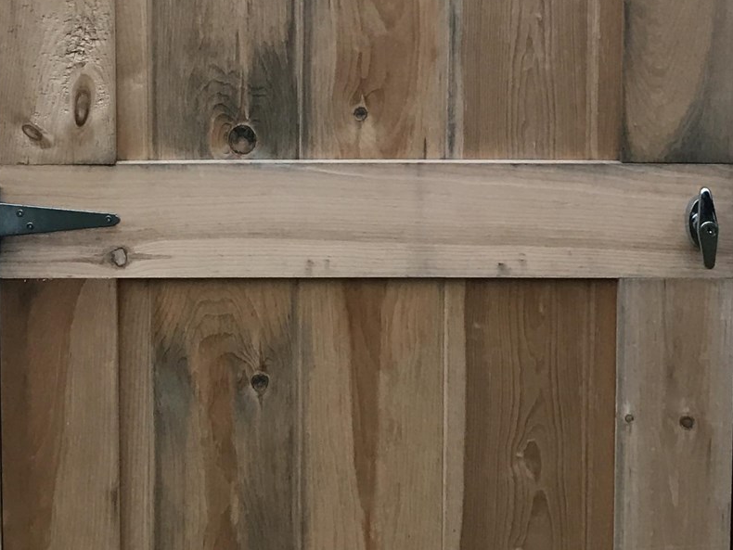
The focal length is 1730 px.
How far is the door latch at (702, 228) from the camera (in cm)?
207.8
